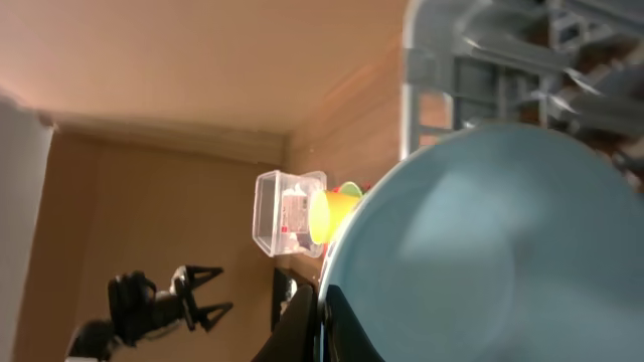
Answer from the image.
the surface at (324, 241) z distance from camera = 0.440m
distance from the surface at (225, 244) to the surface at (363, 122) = 0.758m
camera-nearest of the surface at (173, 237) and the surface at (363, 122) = the surface at (363, 122)
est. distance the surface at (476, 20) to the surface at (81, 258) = 1.190m
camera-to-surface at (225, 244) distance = 1.108m
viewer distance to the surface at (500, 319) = 0.127m
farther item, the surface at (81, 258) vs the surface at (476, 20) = the surface at (81, 258)
